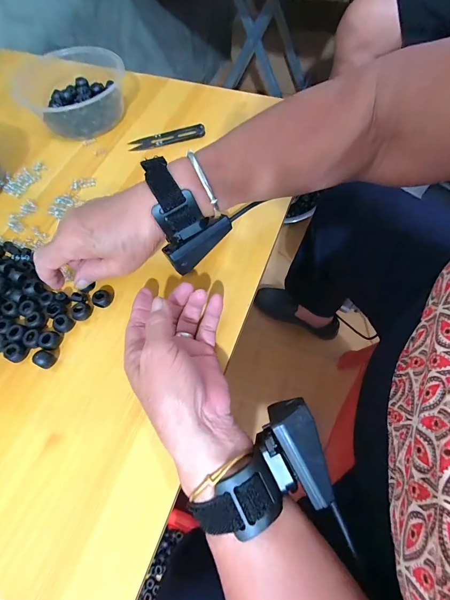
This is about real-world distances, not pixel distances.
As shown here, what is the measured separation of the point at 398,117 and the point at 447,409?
20.0 centimetres

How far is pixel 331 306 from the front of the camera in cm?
67.1

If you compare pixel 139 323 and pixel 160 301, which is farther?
pixel 139 323

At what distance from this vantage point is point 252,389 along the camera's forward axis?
72.2cm

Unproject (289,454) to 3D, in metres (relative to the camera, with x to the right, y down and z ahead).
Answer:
(0.043, 0.104, 0.203)

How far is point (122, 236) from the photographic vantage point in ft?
0.785

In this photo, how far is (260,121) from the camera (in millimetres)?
245

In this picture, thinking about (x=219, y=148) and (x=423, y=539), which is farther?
(x=219, y=148)

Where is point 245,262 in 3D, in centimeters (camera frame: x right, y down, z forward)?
(2.2, -3.9, 31.6)

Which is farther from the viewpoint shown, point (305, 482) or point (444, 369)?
point (305, 482)

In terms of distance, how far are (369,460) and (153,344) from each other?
28.8 cm

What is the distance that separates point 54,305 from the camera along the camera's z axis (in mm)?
287

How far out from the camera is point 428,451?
167 millimetres

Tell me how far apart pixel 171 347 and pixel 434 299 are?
0.189 meters

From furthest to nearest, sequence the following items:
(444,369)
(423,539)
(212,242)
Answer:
(212,242), (444,369), (423,539)

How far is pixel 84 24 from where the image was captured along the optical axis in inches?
24.44

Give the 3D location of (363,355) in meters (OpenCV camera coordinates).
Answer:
(0.280, 0.113, 0.609)

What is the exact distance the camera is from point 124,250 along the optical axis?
24.4 cm

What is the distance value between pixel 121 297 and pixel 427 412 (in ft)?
0.866

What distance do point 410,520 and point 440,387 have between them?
0.073 meters

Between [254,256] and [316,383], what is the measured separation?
492mm

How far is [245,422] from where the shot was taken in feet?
2.354

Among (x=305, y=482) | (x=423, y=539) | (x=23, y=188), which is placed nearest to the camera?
(x=423, y=539)
